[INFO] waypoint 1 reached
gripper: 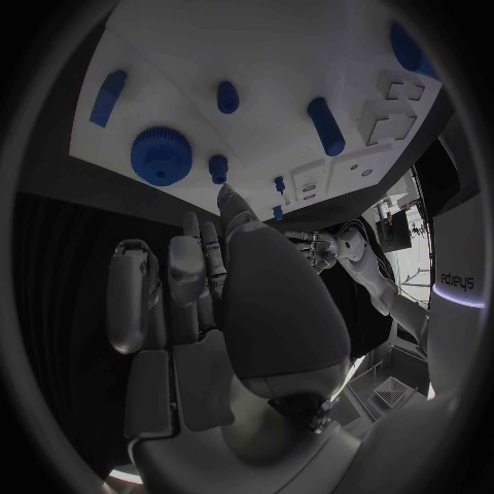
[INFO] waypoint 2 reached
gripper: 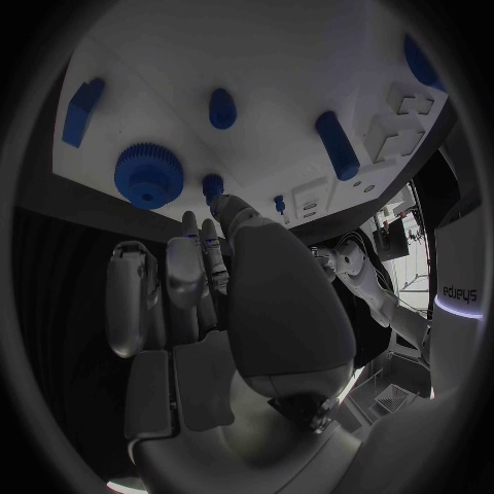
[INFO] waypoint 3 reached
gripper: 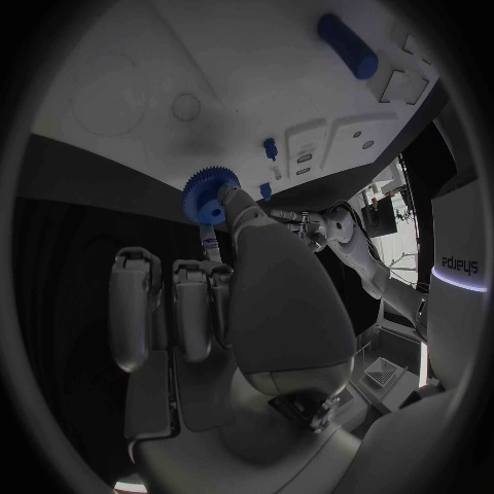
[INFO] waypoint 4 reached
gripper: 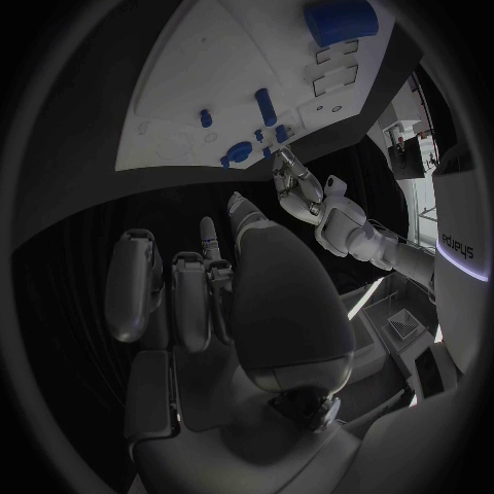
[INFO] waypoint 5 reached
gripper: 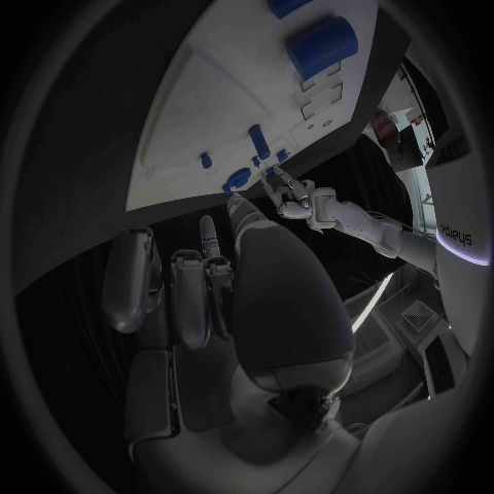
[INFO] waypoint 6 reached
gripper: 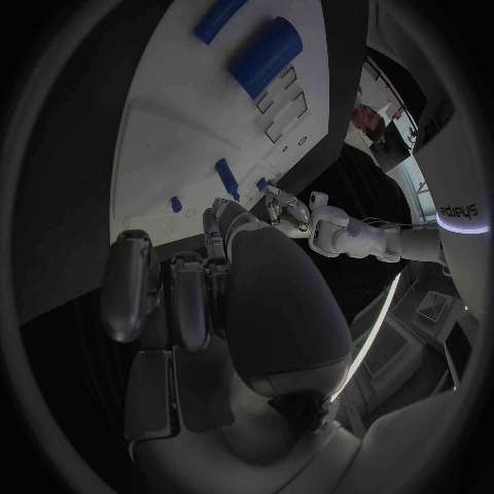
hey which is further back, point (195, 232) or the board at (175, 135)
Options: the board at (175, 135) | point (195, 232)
point (195, 232)

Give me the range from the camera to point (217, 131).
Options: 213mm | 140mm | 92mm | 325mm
140mm

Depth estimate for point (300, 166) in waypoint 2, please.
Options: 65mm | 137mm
137mm

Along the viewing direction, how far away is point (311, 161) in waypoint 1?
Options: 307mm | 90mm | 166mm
166mm

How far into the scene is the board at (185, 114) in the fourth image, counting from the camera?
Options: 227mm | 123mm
123mm

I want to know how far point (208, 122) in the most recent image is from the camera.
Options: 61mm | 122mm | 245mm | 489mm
122mm

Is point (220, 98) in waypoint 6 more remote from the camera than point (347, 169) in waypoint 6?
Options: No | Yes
No

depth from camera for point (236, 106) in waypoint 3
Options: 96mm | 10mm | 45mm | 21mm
96mm

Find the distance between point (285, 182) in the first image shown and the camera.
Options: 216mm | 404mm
216mm

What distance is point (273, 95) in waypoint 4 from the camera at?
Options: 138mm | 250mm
138mm

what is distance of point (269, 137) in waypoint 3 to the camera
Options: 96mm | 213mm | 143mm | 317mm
143mm

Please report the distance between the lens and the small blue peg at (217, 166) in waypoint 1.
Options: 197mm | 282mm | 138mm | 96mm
138mm

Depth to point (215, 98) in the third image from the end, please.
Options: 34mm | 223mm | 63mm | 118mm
118mm

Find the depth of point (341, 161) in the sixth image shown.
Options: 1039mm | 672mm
1039mm

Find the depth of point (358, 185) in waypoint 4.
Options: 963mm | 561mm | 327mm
963mm

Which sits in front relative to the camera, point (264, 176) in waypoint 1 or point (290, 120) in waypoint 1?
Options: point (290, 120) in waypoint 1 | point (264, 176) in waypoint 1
point (290, 120) in waypoint 1

